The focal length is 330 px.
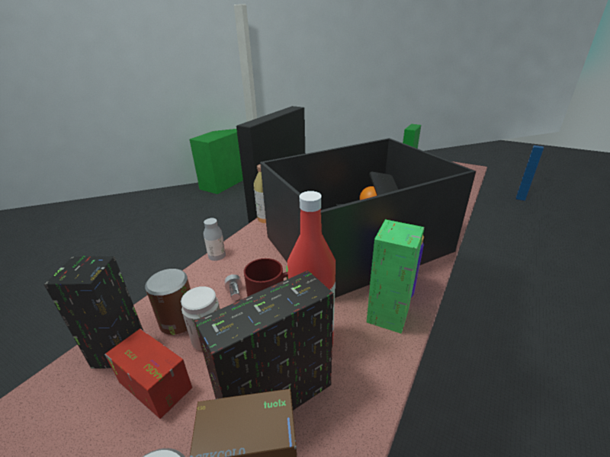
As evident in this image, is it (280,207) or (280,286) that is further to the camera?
(280,207)

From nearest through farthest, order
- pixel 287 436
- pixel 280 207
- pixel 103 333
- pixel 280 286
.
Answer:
pixel 287 436
pixel 280 286
pixel 103 333
pixel 280 207

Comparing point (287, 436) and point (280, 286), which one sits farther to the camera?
point (280, 286)

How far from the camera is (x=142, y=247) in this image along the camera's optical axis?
2.382 m

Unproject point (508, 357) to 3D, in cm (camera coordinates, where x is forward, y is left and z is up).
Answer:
(153.6, -94.0, -59.6)

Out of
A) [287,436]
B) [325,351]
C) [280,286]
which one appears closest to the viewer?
[287,436]

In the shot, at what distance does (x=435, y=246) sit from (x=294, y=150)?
1.647 metres

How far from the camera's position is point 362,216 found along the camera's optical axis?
64.6cm

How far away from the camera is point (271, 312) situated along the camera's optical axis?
41.4 cm

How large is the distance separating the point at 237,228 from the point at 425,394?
1722 mm

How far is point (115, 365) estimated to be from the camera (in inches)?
20.25

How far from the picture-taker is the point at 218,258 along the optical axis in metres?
0.844

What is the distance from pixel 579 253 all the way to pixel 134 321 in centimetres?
266.3

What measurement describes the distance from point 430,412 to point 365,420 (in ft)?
3.377

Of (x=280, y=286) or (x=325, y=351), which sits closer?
(x=280, y=286)

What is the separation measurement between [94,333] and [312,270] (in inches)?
14.53

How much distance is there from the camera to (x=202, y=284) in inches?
30.29

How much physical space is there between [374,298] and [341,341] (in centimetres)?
10.2

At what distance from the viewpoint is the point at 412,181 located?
92.1 cm

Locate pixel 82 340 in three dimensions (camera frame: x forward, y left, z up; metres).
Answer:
(0.546, 0.364, -0.184)

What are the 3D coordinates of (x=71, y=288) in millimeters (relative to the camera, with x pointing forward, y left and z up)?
(487, 341, -87)

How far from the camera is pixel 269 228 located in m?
0.896

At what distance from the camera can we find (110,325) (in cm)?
52.7
